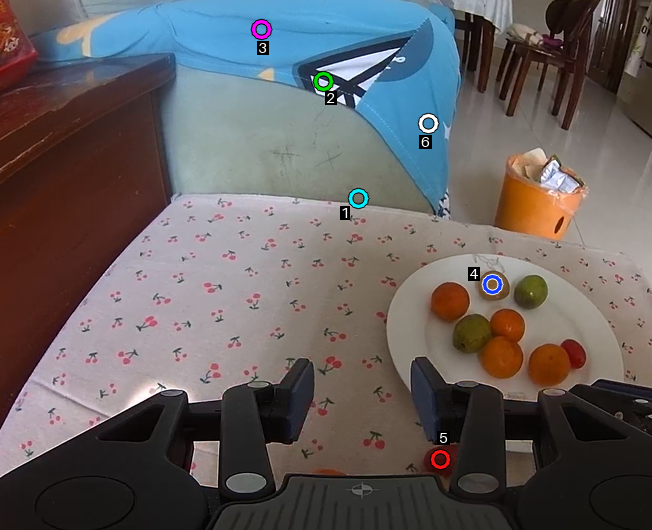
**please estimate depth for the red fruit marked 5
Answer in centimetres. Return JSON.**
{"estimate_cm": 21.2}

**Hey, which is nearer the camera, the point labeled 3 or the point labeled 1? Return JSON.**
{"estimate": "point labeled 3"}

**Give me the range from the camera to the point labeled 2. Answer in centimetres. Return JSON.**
{"estimate_cm": 35.5}

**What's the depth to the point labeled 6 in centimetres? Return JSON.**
{"estimate_cm": 36.6}

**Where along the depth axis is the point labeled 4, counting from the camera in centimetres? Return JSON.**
{"estimate_cm": 32.0}

